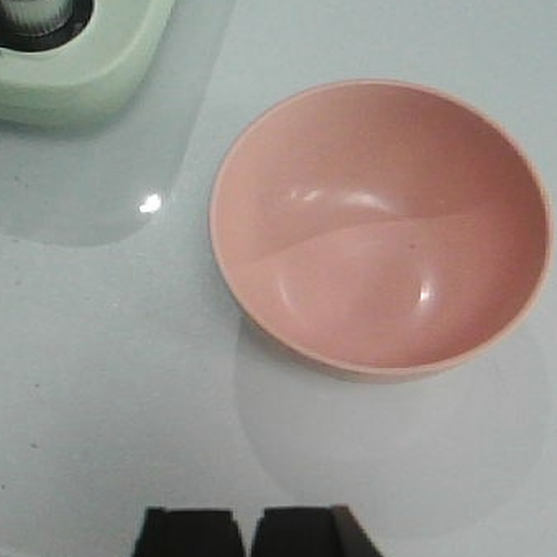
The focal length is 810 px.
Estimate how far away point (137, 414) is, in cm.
34.8
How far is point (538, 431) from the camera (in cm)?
34.6
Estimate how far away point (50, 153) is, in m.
0.400
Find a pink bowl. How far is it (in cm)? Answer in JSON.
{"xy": [378, 216], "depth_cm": 37.3}
